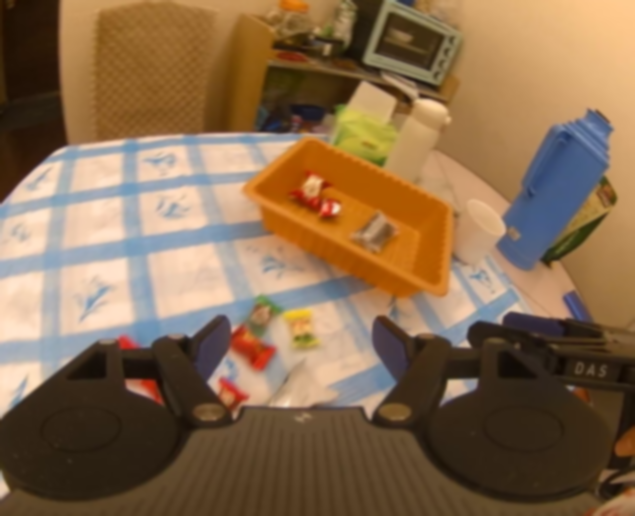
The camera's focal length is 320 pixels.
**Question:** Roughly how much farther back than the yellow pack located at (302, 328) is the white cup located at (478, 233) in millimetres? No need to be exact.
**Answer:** Close to 122 millimetres.

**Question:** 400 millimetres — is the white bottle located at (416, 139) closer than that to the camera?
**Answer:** nope

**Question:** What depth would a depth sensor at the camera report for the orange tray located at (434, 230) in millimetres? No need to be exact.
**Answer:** Maybe 471 millimetres.

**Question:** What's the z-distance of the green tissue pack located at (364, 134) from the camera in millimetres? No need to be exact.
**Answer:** Estimated at 583 millimetres.

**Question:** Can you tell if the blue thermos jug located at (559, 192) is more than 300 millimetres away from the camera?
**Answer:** yep

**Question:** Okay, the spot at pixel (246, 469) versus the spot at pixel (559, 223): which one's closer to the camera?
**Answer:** The nearer one is the spot at pixel (246, 469).

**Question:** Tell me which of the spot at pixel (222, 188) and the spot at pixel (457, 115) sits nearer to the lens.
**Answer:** The closer one is the spot at pixel (222, 188).

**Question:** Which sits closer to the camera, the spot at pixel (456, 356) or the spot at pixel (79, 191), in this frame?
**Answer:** The spot at pixel (456, 356) sits closer.

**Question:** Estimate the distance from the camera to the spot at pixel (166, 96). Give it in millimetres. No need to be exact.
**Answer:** Close to 916 millimetres.

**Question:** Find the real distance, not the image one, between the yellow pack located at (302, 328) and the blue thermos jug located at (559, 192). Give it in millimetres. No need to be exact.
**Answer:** Roughly 518 millimetres.

